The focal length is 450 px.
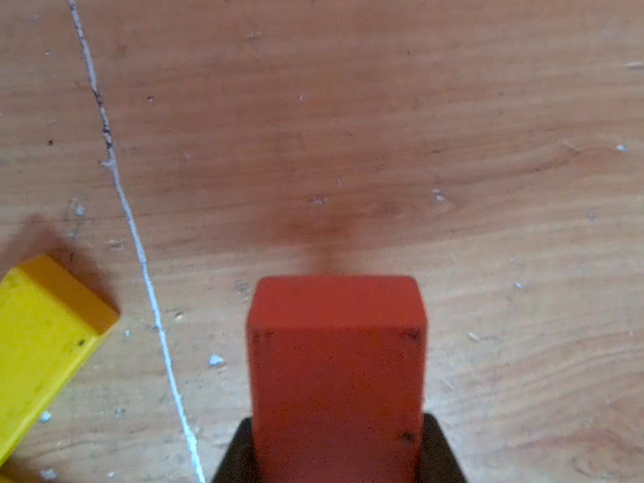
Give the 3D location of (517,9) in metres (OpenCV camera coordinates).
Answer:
(0.058, -0.064, 0.124)

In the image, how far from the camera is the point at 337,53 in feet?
0.415

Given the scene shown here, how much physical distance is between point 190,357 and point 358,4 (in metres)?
0.111

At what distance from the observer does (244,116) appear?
0.427 ft

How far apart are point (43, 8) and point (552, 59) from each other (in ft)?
0.487

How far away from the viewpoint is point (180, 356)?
14.4cm

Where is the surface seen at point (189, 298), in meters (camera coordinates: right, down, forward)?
(-0.040, 0.015, 0.141)

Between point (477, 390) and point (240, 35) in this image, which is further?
point (477, 390)

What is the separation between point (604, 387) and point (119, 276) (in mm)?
155

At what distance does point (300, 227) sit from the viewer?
13.6 cm

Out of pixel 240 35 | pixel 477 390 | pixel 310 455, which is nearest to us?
pixel 310 455

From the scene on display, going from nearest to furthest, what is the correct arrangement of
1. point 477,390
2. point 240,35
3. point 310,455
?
1. point 310,455
2. point 240,35
3. point 477,390

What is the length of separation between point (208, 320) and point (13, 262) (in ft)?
0.195

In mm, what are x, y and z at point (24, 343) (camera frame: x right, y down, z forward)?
(-80, 25, 130)

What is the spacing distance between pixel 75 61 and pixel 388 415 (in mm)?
121

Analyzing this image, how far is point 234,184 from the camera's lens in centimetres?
13.4

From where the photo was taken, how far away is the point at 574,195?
5.30 inches

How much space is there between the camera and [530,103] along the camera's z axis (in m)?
0.129

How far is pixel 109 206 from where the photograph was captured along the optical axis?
13.5cm

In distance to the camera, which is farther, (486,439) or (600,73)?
(486,439)

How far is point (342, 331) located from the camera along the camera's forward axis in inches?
3.08

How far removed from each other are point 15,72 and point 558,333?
0.586 ft

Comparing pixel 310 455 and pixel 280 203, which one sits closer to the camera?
pixel 310 455
